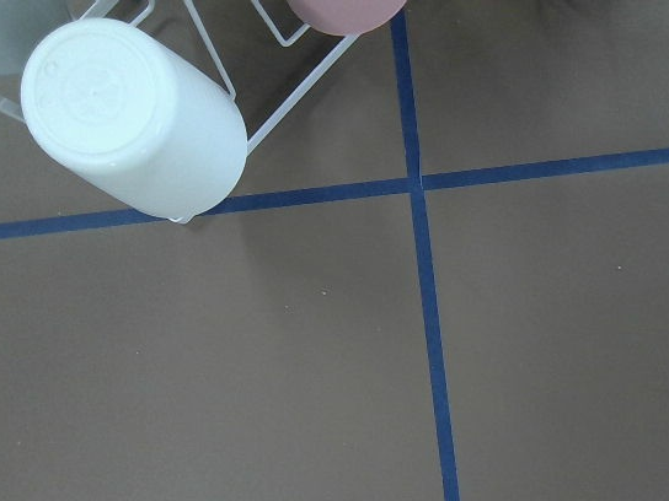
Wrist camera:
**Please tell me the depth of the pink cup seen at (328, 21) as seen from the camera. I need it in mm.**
I'd estimate 299 millimetres.

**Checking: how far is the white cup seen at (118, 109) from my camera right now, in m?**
About 0.208 metres from the camera.

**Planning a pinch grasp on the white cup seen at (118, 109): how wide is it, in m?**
It's about 0.059 metres across.

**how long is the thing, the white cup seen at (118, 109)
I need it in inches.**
About 3.8 inches, I think.

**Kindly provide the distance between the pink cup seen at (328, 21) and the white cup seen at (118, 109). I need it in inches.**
I'd say 5.4 inches.

